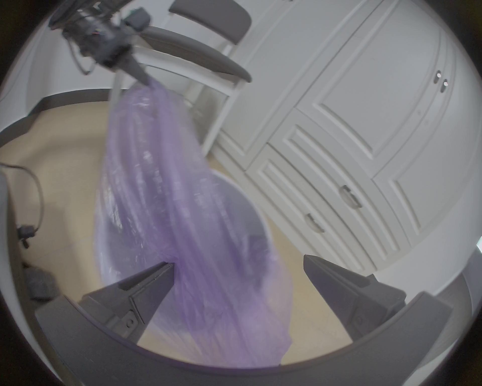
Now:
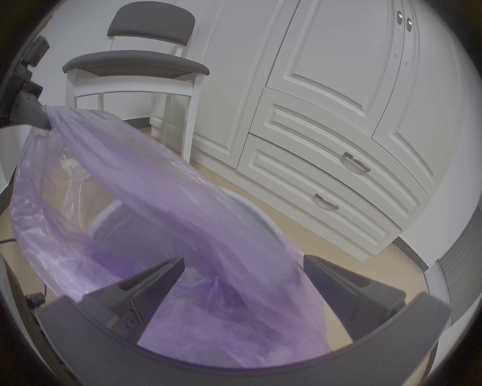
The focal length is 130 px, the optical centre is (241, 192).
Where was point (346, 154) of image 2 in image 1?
[344, 186]
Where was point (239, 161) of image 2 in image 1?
[251, 164]
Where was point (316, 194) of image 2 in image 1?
[308, 214]
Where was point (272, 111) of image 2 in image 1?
[293, 131]
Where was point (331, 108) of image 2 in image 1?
[344, 144]
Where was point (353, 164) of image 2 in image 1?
[348, 197]
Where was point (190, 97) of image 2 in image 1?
[227, 97]
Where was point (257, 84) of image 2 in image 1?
[288, 103]
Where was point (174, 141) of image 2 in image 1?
[197, 127]
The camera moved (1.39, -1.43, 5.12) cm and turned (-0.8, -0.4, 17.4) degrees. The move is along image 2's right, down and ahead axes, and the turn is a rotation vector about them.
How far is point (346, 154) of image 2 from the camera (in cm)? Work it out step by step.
In image 1: (344, 186)
Lens distortion: too large to triangulate
Depth ≈ 34.7 cm
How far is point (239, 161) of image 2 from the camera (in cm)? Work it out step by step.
In image 1: (251, 164)
Lens distortion: small
Corrected for the turn = (251, 164) rotated by (0.8, 0.4, -17.4) degrees = (243, 160)
Parallax in x = 243 - 239 = 4 px, too small to triangulate
Depth ≈ 56.9 cm
